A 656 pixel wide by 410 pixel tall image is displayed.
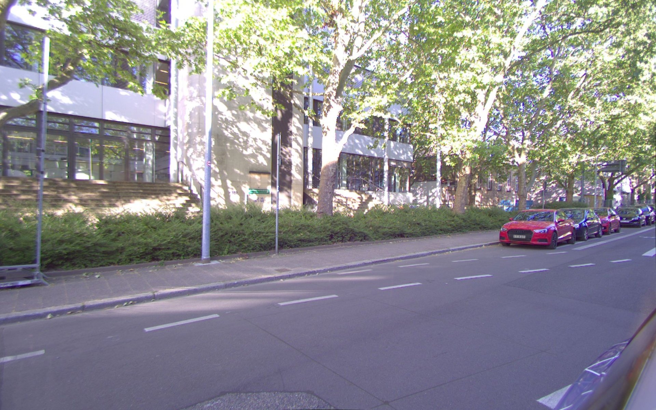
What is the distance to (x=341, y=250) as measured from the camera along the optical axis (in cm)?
1007

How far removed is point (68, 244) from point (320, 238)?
6271mm

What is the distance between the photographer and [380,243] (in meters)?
11.8

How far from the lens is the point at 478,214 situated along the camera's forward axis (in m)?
17.5

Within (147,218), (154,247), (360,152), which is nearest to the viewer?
(154,247)

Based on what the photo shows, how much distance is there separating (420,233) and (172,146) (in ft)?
39.5

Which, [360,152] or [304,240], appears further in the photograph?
[360,152]

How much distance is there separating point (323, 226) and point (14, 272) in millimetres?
7323

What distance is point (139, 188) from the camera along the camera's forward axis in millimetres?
14525

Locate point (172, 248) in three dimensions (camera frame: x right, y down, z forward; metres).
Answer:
(-3.49, 1.06, 7.81)

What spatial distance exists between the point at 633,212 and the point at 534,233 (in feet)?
65.7

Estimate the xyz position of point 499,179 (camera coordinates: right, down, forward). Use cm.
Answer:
(2462, -288, 4754)

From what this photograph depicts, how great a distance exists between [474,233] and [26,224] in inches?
632

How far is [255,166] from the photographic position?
1795 cm

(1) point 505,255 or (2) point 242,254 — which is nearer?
(2) point 242,254

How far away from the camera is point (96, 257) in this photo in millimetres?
6856

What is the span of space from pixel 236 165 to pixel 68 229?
10585mm

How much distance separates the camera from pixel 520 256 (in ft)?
33.1

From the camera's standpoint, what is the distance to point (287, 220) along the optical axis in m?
10.5

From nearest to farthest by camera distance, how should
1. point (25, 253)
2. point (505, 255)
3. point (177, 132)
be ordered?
1. point (25, 253)
2. point (505, 255)
3. point (177, 132)

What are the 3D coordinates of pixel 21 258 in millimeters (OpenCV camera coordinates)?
(-5435, 987, 6102)

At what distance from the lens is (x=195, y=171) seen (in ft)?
54.2

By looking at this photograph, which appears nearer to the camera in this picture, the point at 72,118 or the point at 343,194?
the point at 72,118
